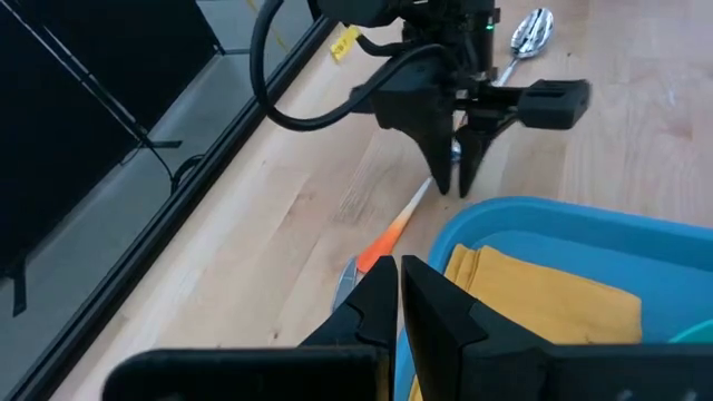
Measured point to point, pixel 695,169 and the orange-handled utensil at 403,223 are 9.4 inches apart.
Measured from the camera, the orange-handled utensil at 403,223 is 12.8 inches away.
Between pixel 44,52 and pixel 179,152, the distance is 27.7 inches.
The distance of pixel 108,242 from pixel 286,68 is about 64.7 inches.
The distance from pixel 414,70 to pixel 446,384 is 7.7 inches.
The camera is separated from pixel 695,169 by 11.4 inches.
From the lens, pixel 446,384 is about 2.6 inches away.
